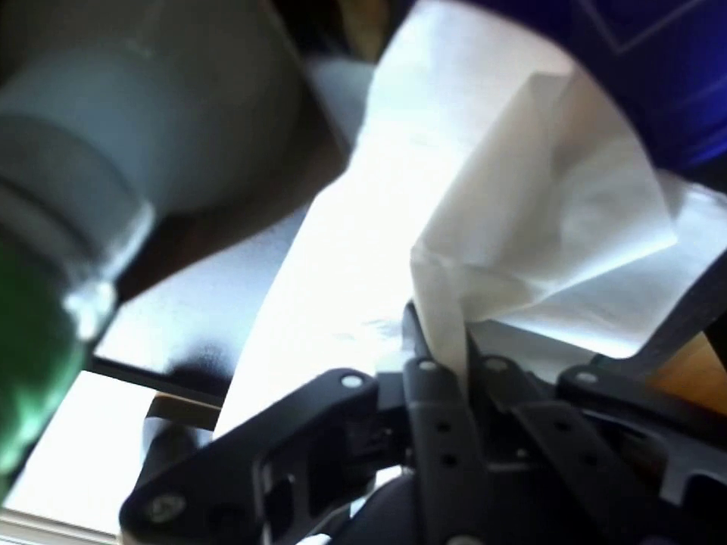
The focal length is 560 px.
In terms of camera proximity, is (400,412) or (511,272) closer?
(400,412)

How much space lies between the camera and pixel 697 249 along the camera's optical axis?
185mm

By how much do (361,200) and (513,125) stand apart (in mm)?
49

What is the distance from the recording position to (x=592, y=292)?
0.184 m

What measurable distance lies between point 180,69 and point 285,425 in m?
0.065

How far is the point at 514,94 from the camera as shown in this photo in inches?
5.96

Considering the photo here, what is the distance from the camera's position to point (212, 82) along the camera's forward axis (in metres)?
0.078

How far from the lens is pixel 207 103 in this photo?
0.256ft

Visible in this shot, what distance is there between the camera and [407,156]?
0.163 meters

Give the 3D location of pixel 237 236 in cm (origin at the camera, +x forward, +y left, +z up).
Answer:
(9.4, 2.2, 0.6)

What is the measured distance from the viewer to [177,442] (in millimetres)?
307

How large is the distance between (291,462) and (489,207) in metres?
0.089

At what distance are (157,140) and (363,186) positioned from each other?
0.331 ft

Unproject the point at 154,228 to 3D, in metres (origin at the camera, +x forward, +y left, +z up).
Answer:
(0.075, 0.029, 0.006)

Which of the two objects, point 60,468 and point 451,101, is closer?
point 451,101

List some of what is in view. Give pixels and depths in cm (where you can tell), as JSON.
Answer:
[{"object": "napkin", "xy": [345, 249]}, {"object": "blue lid", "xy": [702, 83], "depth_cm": 17.3}]

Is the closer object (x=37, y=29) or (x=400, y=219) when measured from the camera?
(x=37, y=29)

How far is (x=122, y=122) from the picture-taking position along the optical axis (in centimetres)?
6.7
